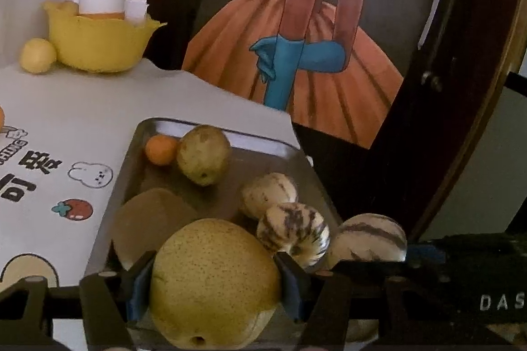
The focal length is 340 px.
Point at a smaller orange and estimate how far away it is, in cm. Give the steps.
Position in the image: (160, 148)
Edges: (157, 165), (163, 135)
Apparent size = √((163 - 157)² + (165 - 135)²) = 31 px
Real size ≈ 3.0 cm
Distance from the camera = focal length × real size / apparent size = 340 × 3.0 / 31 = 32.9 cm
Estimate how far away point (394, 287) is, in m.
0.084
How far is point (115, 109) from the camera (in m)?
0.423
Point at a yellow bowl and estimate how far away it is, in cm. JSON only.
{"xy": [88, 44], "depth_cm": 45.9}
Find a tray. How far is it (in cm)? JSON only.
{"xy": [253, 156], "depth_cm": 40.5}
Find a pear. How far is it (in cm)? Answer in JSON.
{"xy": [216, 283], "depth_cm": 11.2}
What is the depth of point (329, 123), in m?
0.908
